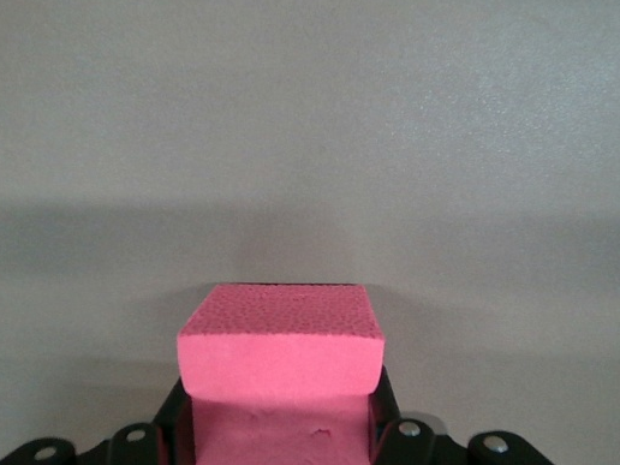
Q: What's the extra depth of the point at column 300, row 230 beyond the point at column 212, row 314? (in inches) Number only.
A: 2
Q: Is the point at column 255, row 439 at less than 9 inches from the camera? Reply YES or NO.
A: YES
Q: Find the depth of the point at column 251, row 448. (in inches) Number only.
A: 5
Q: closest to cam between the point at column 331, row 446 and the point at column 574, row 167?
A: point at column 331, row 446
